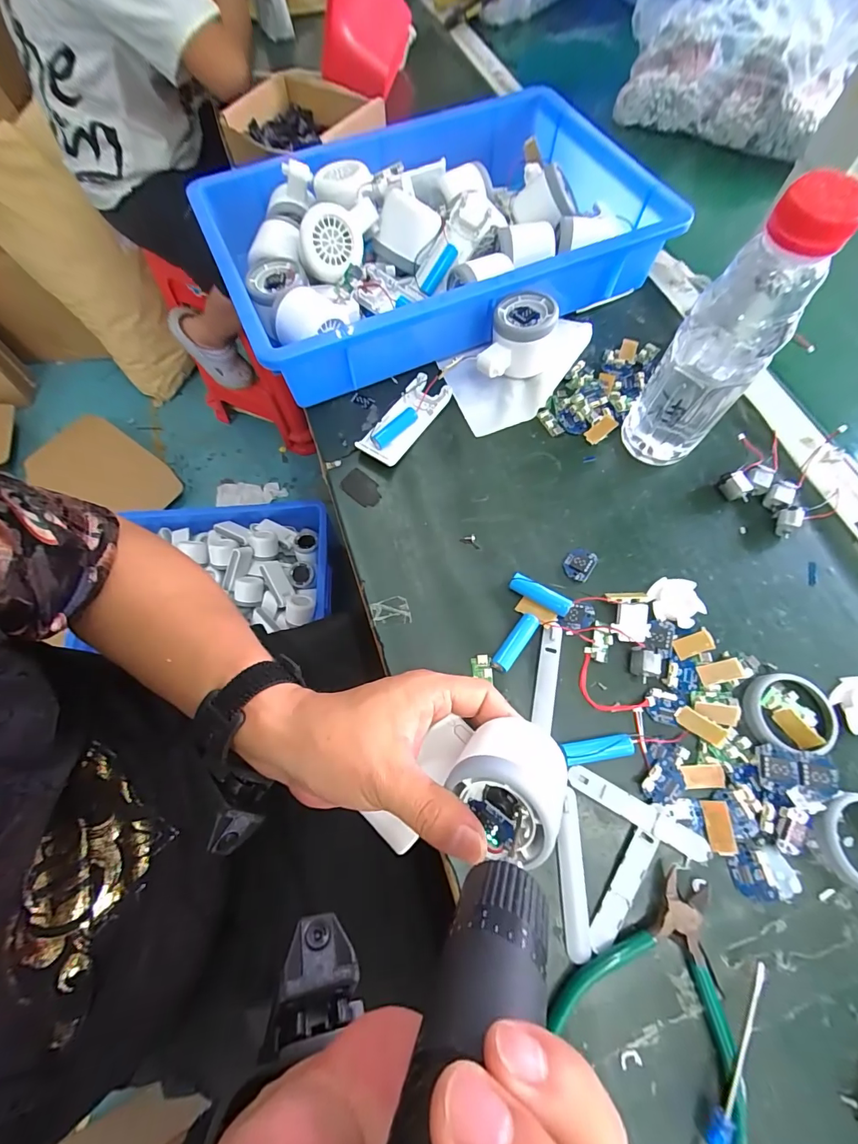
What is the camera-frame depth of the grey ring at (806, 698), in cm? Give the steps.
Edges: (742, 716), (837, 716)
True size parallel to the image plane ≈ 6.9 cm
Size in the image = 837 - 742 = 95 px
Focal length ≈ 420 px
Depth = focal length · true size / size in the image = 420 · 6.9 / 95 = 30.5 cm
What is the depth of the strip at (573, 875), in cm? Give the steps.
Edges: (567, 787), (585, 962)
True size parallel to the image plane ≈ 11.4 cm
Size in the image = √((585 - 567)² + (962 - 787)²) = 176 px
Depth = focal length · true size / size in the image = 420 · 11.4 / 176 = 27.2 cm
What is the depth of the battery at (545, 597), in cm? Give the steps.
Edges: (510, 579), (569, 611)
True size parallel to the image plane ≈ 5.3 cm
Size in the image = √((569 - 510)² + (611 - 579)²) = 67 px
Depth = focal length · true size / size in the image = 420 · 5.3 / 67 = 33.2 cm
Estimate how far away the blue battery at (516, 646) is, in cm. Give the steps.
Edges: (534, 615), (496, 670)
True size parallel to the image plane ≈ 5.0 cm
Size in the image = √((534 - 496)² + (670 - 615)²) = 67 px
Depth = focal length · true size / size in the image = 420 · 5.0 / 67 = 31.3 cm
